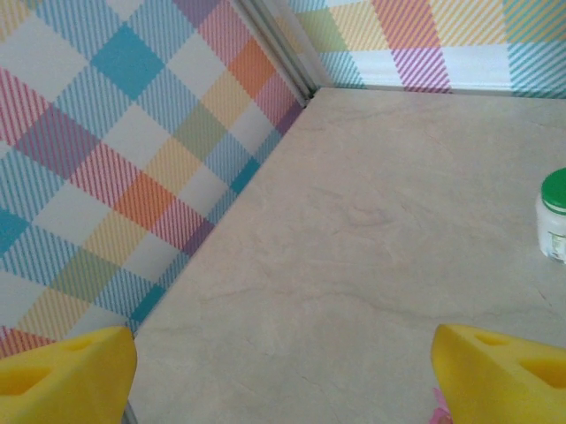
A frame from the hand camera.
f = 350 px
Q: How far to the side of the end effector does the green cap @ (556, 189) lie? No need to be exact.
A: Right 23 cm
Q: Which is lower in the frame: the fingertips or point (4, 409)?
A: Point (4, 409)
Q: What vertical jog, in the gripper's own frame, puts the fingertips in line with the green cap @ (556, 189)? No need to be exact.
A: Down 4 cm
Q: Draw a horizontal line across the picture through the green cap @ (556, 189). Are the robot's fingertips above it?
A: No
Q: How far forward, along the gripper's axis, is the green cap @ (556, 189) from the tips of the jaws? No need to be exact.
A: Approximately 20 cm
